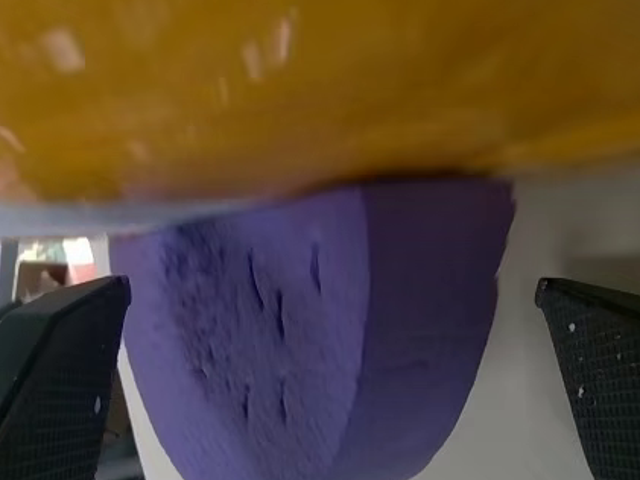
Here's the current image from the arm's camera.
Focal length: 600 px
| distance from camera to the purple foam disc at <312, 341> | 8 centimetres |
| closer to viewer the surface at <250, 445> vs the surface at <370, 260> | the surface at <370, 260> |
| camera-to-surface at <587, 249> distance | 10 centimetres |
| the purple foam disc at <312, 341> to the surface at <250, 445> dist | 3 centimetres |
